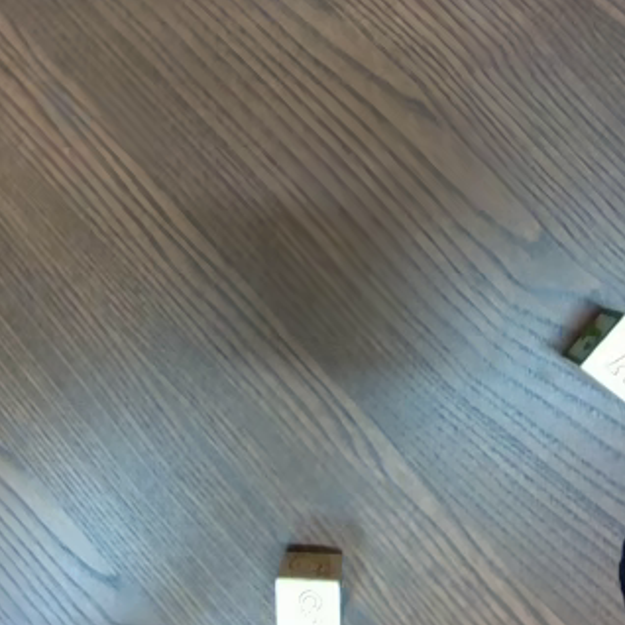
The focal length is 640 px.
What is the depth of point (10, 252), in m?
0.343
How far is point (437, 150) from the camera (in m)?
0.307
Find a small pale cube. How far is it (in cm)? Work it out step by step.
Pixel: (307, 584)
Endpoints: (276, 594), (339, 594)
Span in pixels = 339 - 276 = 63 px
Real span ~ 3.0 cm
Depth = focal length * real span / span in pixels = 640 * 3.0 / 63 = 30.5 cm
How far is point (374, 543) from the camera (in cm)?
32.7
